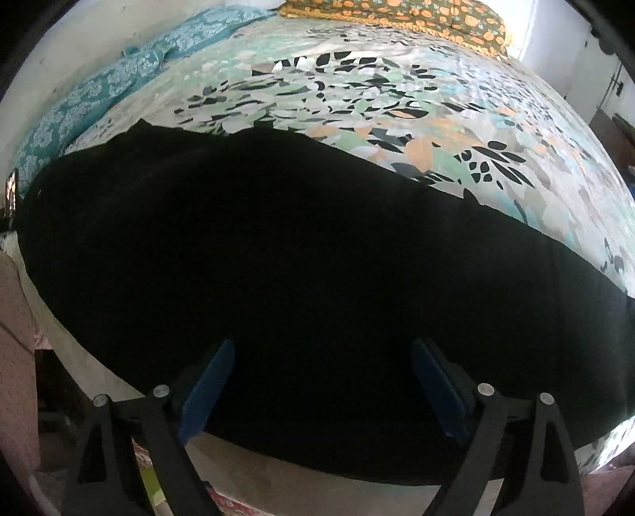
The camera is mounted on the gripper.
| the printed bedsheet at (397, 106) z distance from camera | 22.8cm |
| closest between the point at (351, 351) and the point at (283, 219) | The point at (351, 351) |
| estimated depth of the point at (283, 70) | 30.7cm |
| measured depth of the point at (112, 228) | 13.8cm |
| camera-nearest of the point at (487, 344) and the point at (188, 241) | The point at (487, 344) |
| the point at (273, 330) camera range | 11.0cm |
